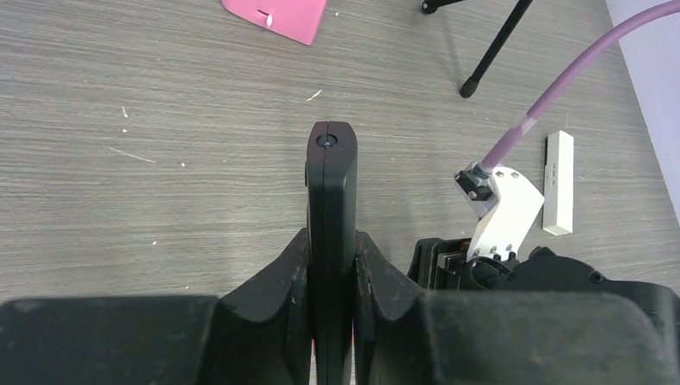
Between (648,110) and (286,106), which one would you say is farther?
(648,110)

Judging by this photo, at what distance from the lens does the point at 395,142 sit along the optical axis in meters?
0.439

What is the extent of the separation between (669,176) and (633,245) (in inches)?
8.08

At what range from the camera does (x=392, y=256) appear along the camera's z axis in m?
0.396

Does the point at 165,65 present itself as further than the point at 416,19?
No

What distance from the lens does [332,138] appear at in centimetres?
10.2

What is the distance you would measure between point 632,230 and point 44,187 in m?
0.764

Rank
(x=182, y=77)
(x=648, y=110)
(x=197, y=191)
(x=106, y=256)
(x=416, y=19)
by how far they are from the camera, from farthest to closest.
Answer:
(x=648, y=110) → (x=416, y=19) → (x=182, y=77) → (x=197, y=191) → (x=106, y=256)

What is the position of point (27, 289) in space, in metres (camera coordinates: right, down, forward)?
(-0.226, 0.070, 0.264)

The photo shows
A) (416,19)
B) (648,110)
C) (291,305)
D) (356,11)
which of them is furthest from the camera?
(648,110)

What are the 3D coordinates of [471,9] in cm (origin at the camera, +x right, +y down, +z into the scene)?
(20.3, -28.3, 57.0)

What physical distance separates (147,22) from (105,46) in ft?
0.153

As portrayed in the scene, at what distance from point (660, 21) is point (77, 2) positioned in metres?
0.933

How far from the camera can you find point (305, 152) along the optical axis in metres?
0.386

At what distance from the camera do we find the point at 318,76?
0.420m

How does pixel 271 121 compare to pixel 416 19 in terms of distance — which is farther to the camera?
pixel 416 19

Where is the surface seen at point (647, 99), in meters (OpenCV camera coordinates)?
(0.593, -0.179, 0.711)

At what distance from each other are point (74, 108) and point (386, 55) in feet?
1.124

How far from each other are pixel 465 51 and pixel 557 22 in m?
0.266

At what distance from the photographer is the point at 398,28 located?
1.620 ft

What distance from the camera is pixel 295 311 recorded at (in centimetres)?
7.4

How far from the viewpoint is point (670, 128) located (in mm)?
680

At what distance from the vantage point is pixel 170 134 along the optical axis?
1.098ft
